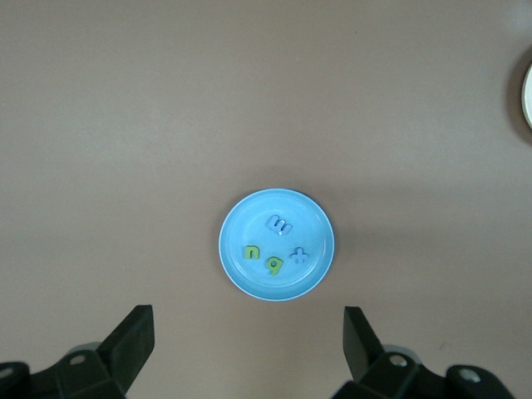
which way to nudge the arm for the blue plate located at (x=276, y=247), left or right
right
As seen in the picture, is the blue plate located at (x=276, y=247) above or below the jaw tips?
above
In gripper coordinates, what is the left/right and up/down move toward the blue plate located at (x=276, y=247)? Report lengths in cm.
right by 2.3; down by 5.3
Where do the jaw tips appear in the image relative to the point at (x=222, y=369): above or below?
above
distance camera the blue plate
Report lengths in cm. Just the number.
57.6
